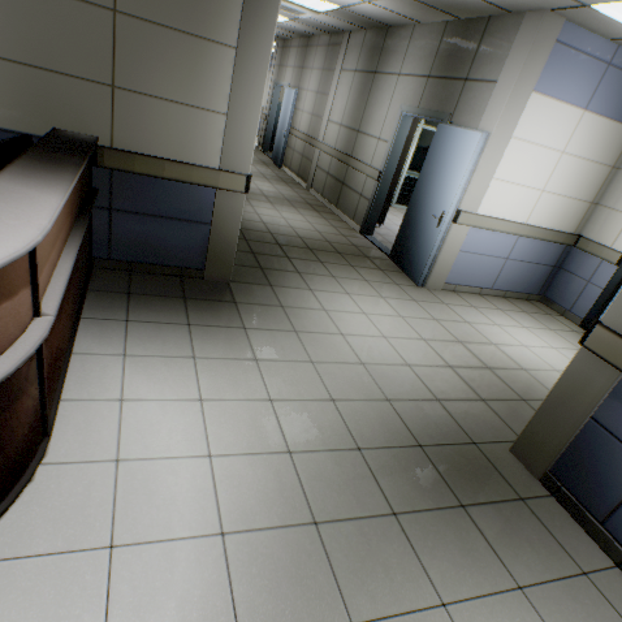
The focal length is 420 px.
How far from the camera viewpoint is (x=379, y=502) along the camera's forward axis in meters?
2.39

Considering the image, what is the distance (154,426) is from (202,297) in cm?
185

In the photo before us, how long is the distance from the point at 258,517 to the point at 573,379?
2.22m

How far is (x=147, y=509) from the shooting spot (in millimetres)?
1951

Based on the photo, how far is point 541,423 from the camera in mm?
2977

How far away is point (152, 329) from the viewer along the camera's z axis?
3.36 m

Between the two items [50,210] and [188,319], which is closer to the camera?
[50,210]

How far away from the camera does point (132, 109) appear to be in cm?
357

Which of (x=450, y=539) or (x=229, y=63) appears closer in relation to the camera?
(x=450, y=539)

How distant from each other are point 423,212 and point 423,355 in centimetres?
272

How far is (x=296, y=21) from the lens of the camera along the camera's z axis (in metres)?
9.73

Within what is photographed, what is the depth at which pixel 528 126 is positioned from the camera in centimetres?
546

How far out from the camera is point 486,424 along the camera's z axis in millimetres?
3423

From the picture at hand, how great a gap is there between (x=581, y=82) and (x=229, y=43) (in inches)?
171

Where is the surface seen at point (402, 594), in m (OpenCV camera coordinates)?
(0.44, 1.36, 1.93)

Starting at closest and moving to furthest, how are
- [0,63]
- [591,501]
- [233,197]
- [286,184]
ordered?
[591,501] < [0,63] < [233,197] < [286,184]

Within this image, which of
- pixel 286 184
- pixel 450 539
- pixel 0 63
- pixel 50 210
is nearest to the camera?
pixel 50 210

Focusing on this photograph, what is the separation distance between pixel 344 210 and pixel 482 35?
147 inches

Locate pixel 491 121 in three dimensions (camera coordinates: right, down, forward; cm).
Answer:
(216, -227, 534)

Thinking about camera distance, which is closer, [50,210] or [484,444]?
[50,210]

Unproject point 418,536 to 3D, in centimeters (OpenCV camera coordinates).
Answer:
(59, 126, 225)

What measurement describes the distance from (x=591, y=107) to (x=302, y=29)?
7.49 m

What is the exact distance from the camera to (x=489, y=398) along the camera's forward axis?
3819mm
